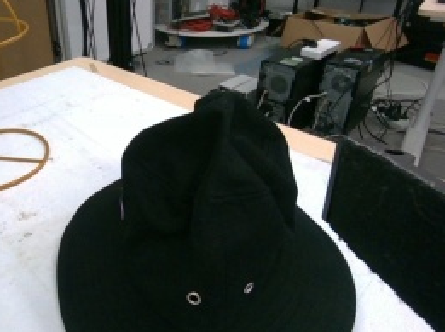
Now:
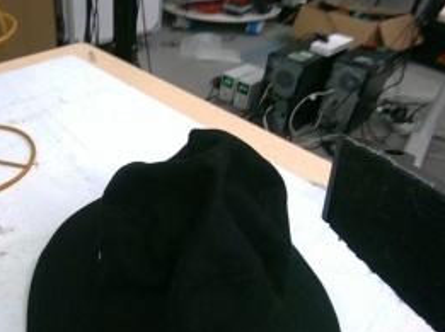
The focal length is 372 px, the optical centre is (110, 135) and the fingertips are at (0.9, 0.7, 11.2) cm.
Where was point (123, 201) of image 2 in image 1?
[140, 159]
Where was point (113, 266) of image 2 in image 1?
[136, 220]
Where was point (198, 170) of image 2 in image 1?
[206, 117]
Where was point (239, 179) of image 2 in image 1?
[244, 131]
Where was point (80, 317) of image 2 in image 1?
[109, 276]
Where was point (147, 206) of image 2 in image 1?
[163, 160]
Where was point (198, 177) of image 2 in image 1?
[207, 124]
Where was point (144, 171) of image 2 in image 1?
[157, 129]
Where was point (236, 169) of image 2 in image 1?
[240, 122]
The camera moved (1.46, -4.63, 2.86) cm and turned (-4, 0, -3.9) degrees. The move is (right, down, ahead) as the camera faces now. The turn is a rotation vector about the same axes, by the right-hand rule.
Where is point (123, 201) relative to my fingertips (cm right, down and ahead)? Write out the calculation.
Match in image 1: (140, 159)
Lens distortion: small
With the camera's turn undone = (140, 159) rotated by (4, 0, 3.9) degrees = (139, 135)
Disparity in y = 135 - 201 = -66 px
Pixels from centre = 135 - 135 = 0 px
Depth = (focal length * move down - pixels from centre * move ahead) / disparity = (372 * (-4.63) - 0 * 2.86) / (-66) = (-1722.36 - 0) / (-66) = -1722.36 / (-66) = 26.1 cm
Right of the camera = (x - centre x) * depth / focal length = (123 - 110) * 26.1 / 372 = 0.9 cm
Down from the camera = (y - centre y) * depth / focal length = (201 - 135) * 26.1 / 372 = 4.6 cm
Offset = (right, down, depth) - fingertips = (0.9, 4.6, 26.1) - (0.9, 0.7, 11.2) = (0.0, 3.9, 14.9) cm
Would the fingertips close on that exact spot? no
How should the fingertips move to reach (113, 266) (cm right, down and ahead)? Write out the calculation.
Match in image 1: (136, 220)
Lens distortion: small
With the camera's turn undone = (136, 220) rotated by (4, 0, 3.9) degrees = (131, 195)
Disparity in y = 195 - 266 = -71 px
Pixels from centre = 195 - 135 = 60 px
Depth = (focal length * move down - pixels from centre * move ahead) / disparity = (372 * (-4.63) - 60 * 2.86) / (-71) = (-1722.36 - 171.6) / (-71) = -1893.96 / (-71) = 26.7 cm
Right of the camera = (x - centre x) * depth / focal length = (113 - 110) * 26.7 / 372 = 0.2 cm
Down from the camera = (y - centre y) * depth / focal length = (266 - 135) * 26.7 / 372 = 9.4 cm
Offset = (right, down, depth) - fingertips = (0.2, 9.4, 26.7) - (0.9, 0.7, 11.2) = (-0.7, 8.7, 15.5) cm
Would the fingertips close on that exact spot? no
